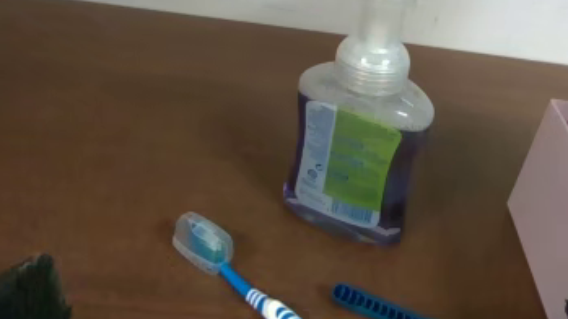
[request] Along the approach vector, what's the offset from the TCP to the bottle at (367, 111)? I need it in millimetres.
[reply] 186 millimetres
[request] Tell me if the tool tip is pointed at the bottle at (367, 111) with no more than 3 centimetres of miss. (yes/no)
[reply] no
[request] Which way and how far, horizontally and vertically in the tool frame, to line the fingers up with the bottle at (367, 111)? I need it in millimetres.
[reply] right 24 millimetres, then down 64 millimetres
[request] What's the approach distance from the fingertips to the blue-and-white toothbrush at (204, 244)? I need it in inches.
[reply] 6.3 inches
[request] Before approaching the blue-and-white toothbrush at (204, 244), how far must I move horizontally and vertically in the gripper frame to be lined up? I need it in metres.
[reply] left 0.068 metres, then down 0.136 metres
